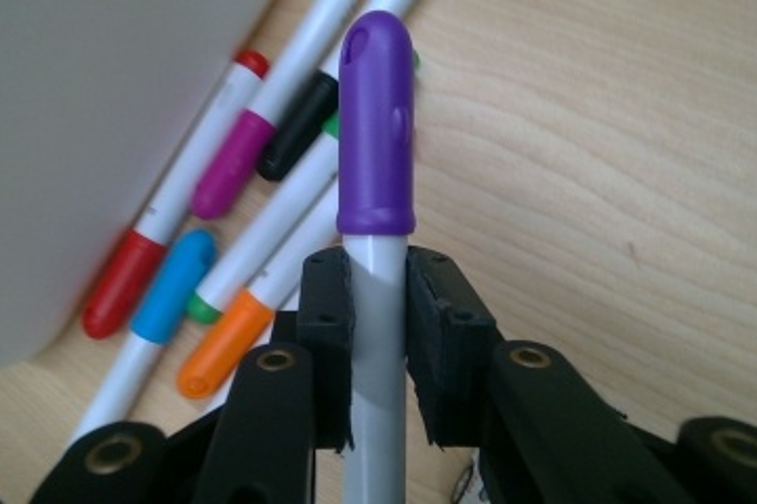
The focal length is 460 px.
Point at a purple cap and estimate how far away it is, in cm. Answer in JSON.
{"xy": [375, 127], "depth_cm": 9.5}
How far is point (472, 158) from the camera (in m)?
0.178
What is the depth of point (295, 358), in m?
0.070
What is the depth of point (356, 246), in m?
0.097
